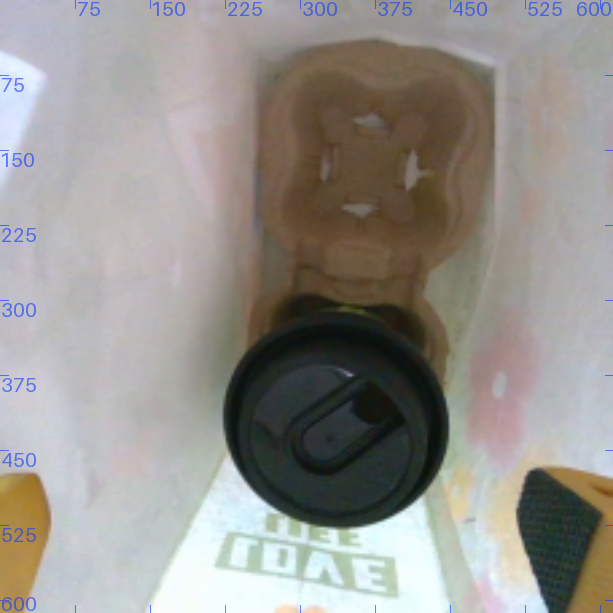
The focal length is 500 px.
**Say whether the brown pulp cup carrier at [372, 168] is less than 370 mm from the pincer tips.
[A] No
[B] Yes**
B

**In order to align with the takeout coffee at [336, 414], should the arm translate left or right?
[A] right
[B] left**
A

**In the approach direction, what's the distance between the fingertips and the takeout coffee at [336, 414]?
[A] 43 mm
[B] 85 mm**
B

